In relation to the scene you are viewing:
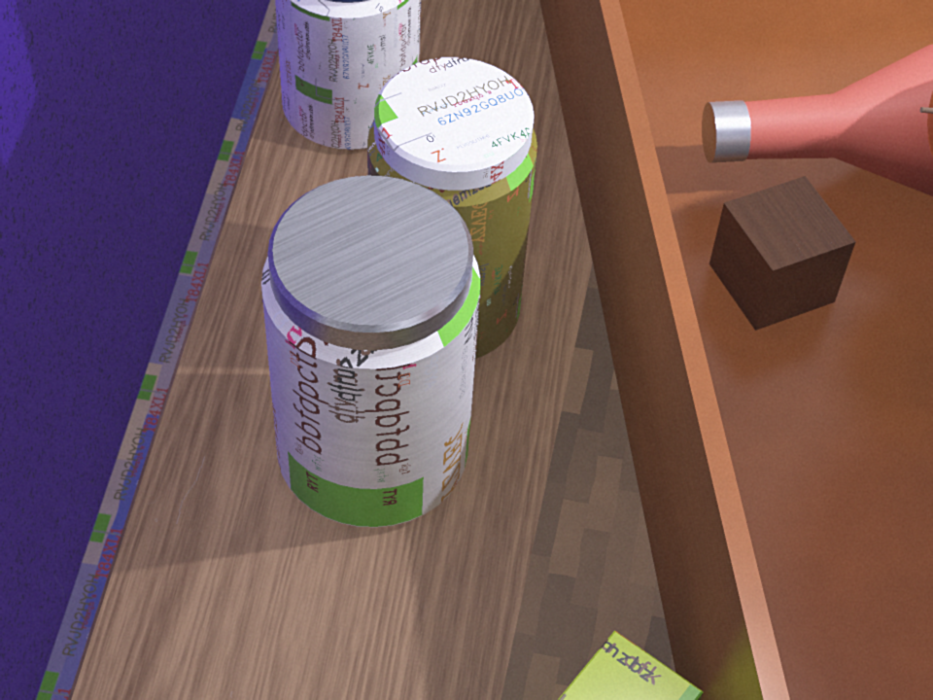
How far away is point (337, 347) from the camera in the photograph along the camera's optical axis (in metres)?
0.632

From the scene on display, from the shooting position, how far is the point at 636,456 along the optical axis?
0.750 meters

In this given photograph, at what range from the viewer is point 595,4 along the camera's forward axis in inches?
30.63

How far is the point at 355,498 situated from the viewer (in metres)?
0.707

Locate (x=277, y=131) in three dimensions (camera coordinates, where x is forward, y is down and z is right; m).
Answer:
(0.874, -0.114, -0.099)

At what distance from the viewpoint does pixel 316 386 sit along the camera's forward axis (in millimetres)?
650

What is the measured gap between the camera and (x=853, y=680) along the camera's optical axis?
69.4cm

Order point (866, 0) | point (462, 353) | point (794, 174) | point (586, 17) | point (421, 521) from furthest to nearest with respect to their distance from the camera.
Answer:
point (866, 0)
point (794, 174)
point (586, 17)
point (421, 521)
point (462, 353)

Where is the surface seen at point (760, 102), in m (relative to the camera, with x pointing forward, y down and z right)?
(0.824, -0.122, 0.145)

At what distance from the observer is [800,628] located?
2.321ft

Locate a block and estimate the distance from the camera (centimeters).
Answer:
(780, 252), 77.4 centimeters

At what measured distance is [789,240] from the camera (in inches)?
30.64

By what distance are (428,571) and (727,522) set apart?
0.166m

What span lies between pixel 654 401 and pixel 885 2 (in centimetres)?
36.6

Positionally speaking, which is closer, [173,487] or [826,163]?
[173,487]

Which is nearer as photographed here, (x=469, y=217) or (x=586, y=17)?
(x=469, y=217)

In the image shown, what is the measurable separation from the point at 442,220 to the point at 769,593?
8.60 inches

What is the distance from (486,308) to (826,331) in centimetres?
17.2
